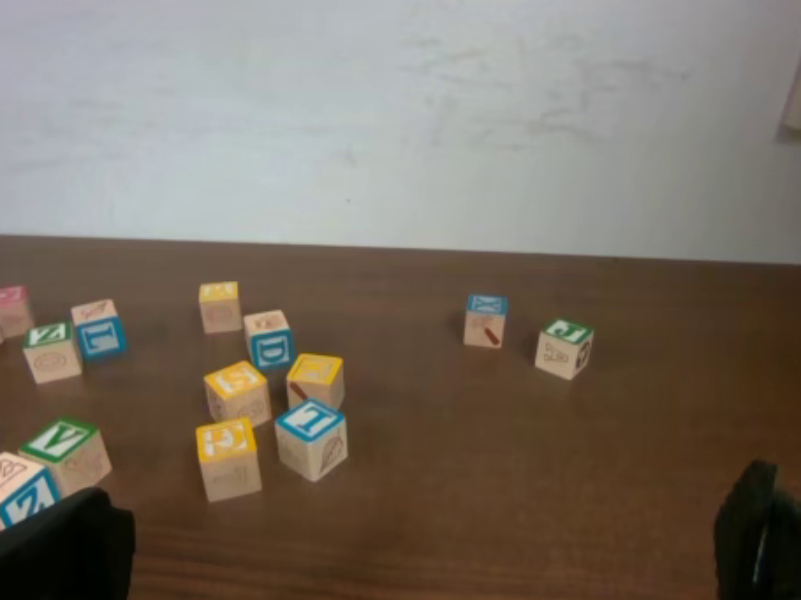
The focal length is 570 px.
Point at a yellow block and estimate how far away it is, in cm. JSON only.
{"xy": [226, 439], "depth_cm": 31.8}
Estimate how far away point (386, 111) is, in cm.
56.0
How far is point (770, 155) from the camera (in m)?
0.56
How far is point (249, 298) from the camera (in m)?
0.53
